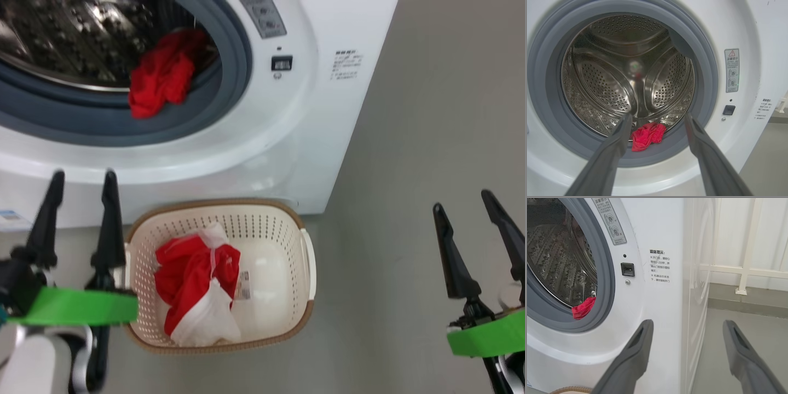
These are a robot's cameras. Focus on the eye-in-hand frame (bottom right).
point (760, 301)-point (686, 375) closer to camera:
Point (686, 375)
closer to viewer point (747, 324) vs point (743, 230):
Point (747, 324)
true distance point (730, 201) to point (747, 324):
0.764 m
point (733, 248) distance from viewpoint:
1.155 m
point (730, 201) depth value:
1.070 m
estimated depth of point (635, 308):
0.332 m
